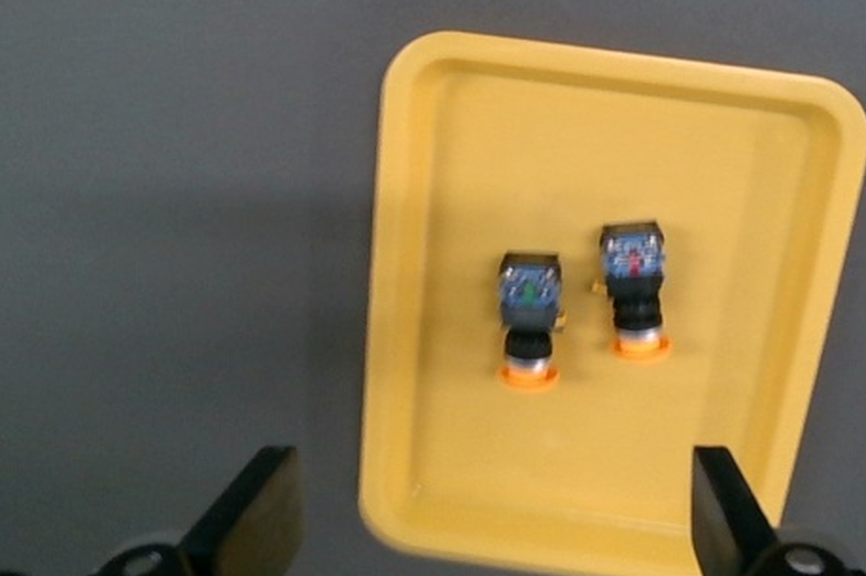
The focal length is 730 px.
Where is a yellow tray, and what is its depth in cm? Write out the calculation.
Location: (517, 142)
Edges: (371, 281), (820, 345)
Span in pixels = √((820 − 371)² + (345 − 281)²) = 454 px
Actual span ≈ 26.5 cm
Depth = focal length × actual span ÷ span in pixels = 730 × 26.5 ÷ 454 = 42.6 cm
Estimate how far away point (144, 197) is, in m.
0.46
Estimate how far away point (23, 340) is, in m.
0.49
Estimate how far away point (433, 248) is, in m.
0.45
